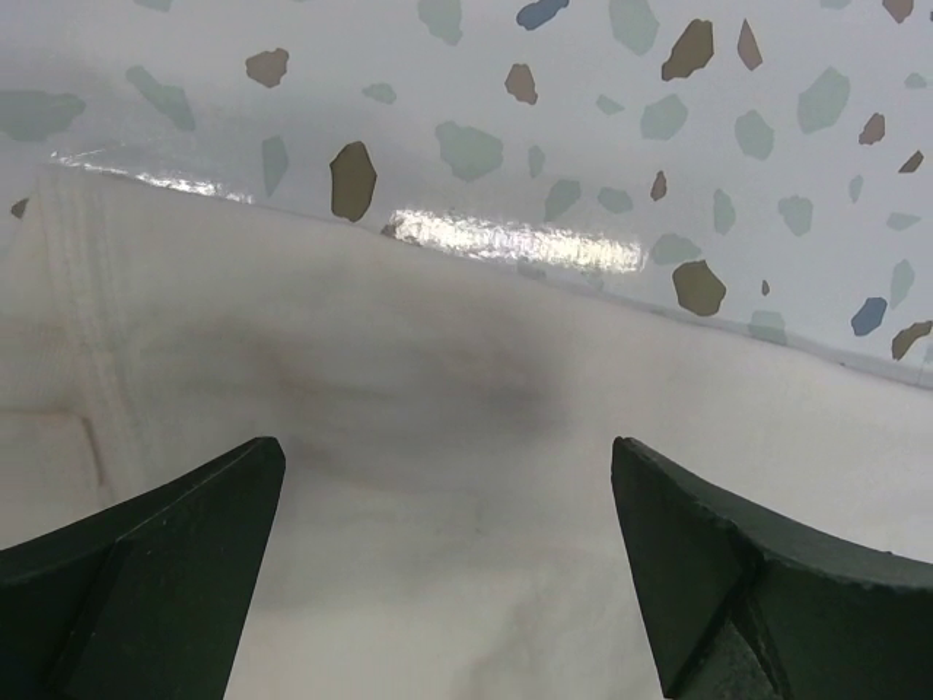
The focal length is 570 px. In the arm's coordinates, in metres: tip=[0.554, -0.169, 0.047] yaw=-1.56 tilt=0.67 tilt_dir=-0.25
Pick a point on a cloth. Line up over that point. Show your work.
Cloth: pixel (445, 400)
Where the gripper would land: (430, 419)
Gap right in the image: about 0.005 m
Gap up in the image: about 0.005 m
Image right, in the arm's axes = (cos(yaw), sin(yaw)) = (cos(-1.56), sin(-1.56)) = (0.011, -1.000)
Image up, in the arm's axes = (-sin(yaw), cos(yaw)) = (1.000, 0.011)
Move = gap right * image right + gap up * image up = 0.005 * (0.011, -1.000) + 0.005 * (1.000, 0.011) = (0.005, -0.005) m
New position = tip + move = (0.554, -0.169) + (0.005, -0.005) = (0.559, -0.174) m
Length of the move = sqrt(0.005^2 + (-0.005)^2) = 0.007 m
Lined up before moving (within 0.02 m)? 0.007 < 0.02, so yes
